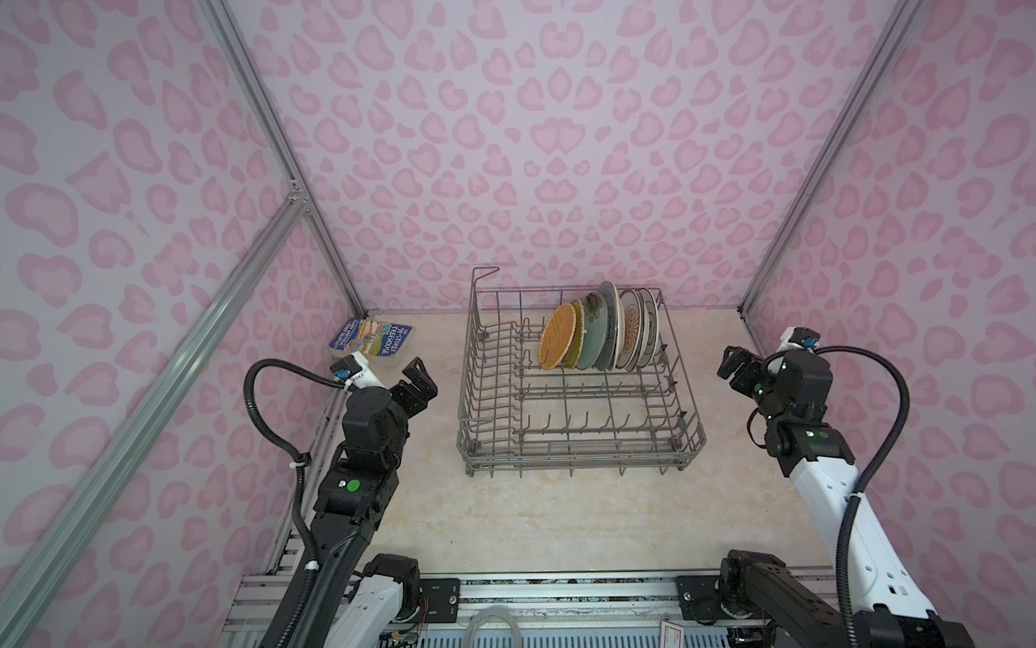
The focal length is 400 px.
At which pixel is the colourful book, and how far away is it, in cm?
(370, 338), 113.1 cm
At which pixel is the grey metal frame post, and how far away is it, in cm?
(304, 192), 93.0 cm
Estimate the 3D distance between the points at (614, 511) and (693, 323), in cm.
62.3
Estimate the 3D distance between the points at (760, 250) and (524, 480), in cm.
88.2
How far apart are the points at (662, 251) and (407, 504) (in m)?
0.902
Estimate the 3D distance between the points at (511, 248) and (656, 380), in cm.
52.1
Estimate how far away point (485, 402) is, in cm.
98.2
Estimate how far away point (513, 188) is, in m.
0.977
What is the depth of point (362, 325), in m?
1.162
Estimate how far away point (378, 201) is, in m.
0.991
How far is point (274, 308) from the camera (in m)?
0.885
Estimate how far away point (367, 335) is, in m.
1.140
